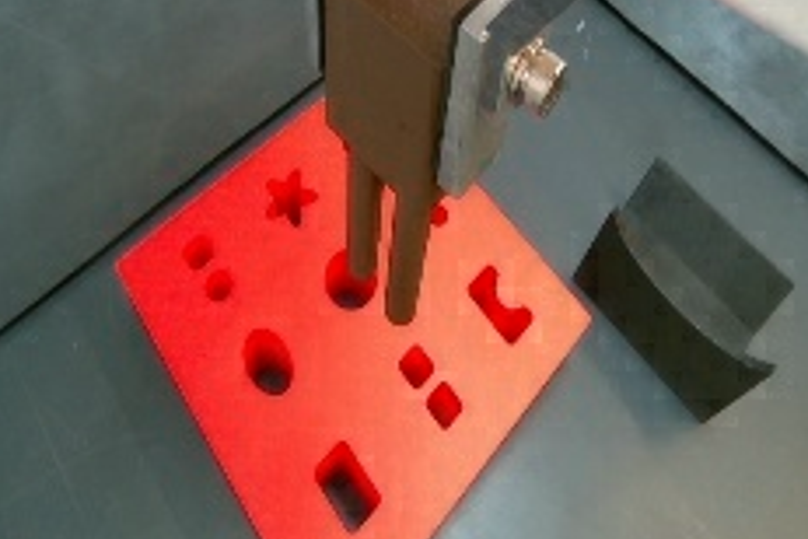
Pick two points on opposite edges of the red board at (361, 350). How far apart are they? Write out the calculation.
True span: about 22.7 cm
Edges: (221, 462), (512, 232)
Span in the image = sqrt((512 - 221)^2 + (462 - 232)^2) = 371 px
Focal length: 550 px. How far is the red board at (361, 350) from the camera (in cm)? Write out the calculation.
Depth = focal length * true span / span in the image = 550 * 22.7 / 371 = 33.7 cm
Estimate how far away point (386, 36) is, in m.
0.13
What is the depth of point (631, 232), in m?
0.46
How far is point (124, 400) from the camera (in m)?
0.38
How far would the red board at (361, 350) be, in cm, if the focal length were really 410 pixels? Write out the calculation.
Depth = focal length * true span / span in the image = 410 * 22.7 / 371 = 25.1 cm
